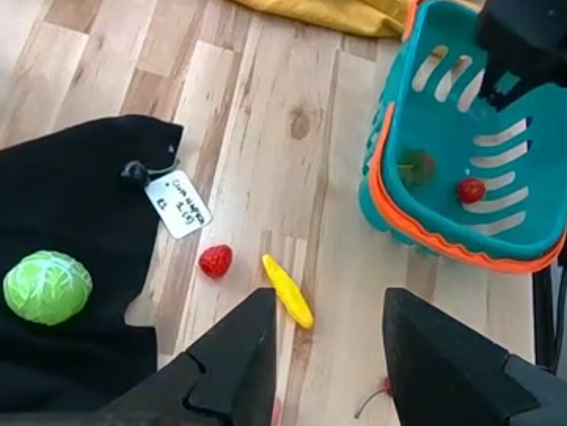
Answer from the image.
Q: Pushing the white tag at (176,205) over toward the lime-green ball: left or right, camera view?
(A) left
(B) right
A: A
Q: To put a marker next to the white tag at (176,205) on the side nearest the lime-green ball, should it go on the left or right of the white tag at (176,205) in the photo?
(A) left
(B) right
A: A
